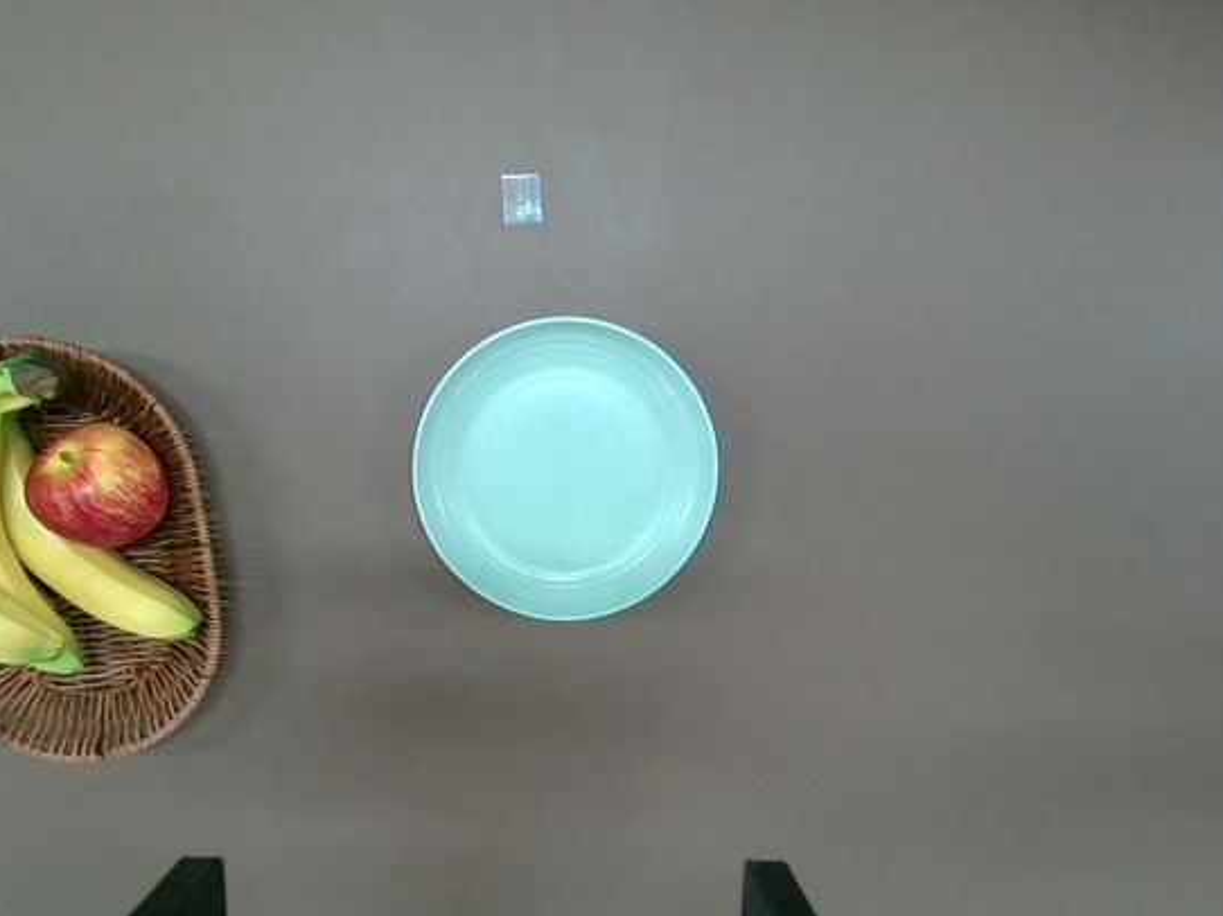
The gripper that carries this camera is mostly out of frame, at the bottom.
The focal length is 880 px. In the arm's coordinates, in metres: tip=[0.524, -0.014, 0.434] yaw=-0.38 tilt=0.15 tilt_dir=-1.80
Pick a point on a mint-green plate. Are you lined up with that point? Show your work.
Mint-green plate: at (567, 461)
Spot straight below the gripper: (511, 493)
Gap right in the picture ≈ 0.038 m
Gap up in the picture ≈ 0.021 m
Picture right, in the arm's axes = (cos(yaw), sin(yaw)) = (cos(-0.38), sin(-0.38)) = (0.929, -0.371)
Picture up, in the arm's axes = (-sin(yaw), cos(yaw)) = (0.371, 0.929)
Move = gap right × picture right + gap up × picture up = 0.038 × (0.929, -0.371) + 0.021 × (0.371, 0.929) = (0.043, 0.005) m
Goal = tip + move = (0.524, -0.014) + (0.043, 0.005) = (0.567, -0.009) m
Length of the move = √(0.043² + 0.005²) = 0.043 m
Lined up (within 0.02 m)? 0.043 ≥ 0.02, so no
